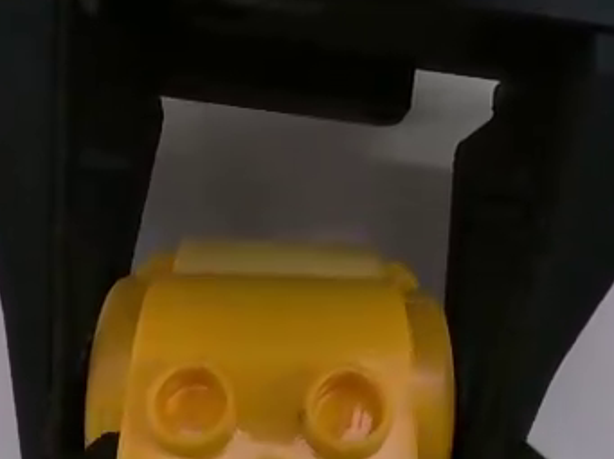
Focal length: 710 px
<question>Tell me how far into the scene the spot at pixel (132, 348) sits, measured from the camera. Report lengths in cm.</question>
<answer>9.2 centimetres, roughly.</answer>
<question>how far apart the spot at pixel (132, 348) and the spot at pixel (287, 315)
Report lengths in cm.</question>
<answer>Straight line: 2.1 centimetres.</answer>
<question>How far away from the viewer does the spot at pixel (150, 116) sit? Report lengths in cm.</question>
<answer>Estimated at 12.5 centimetres.</answer>
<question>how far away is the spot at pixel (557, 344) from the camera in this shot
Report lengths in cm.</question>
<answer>The spot at pixel (557, 344) sits about 9.8 centimetres away.</answer>
